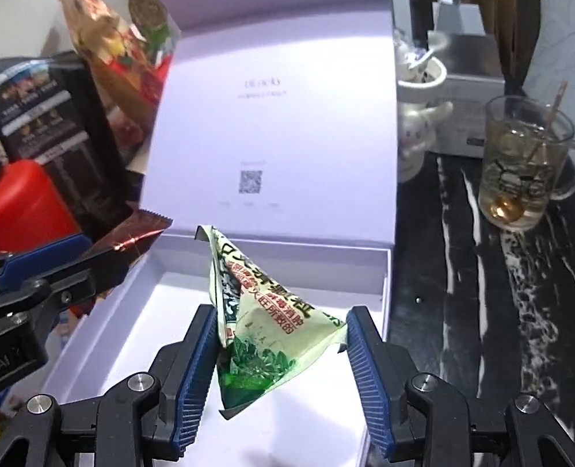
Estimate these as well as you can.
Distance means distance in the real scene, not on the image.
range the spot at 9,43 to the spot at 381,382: 578 millimetres.
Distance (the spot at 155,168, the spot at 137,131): 110 millimetres.
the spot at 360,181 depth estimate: 248 millimetres.
